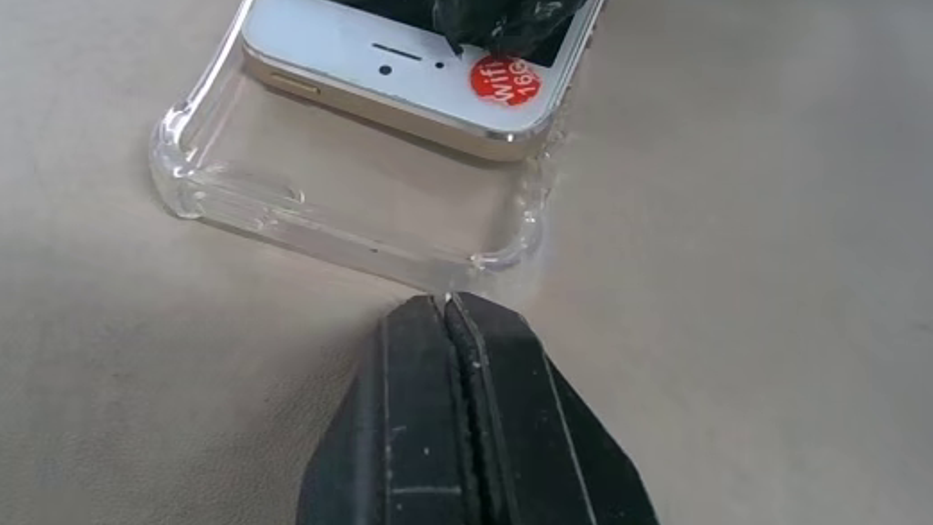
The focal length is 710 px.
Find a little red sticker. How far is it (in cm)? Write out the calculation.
Pixel: (504, 81)
Endpoints: (471, 81), (539, 81)
Apparent span = 539 - 471 = 68 px
Real span ≈ 1.1 cm
Depth = focal length * real span / apparent span = 710 * 1.1 / 68 = 11.5 cm
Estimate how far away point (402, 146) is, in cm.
11.5
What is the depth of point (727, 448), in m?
0.095
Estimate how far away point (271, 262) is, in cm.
10.1
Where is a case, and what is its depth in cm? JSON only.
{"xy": [256, 162], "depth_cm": 10.9}
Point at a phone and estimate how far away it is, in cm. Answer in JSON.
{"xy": [339, 36], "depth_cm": 11.4}
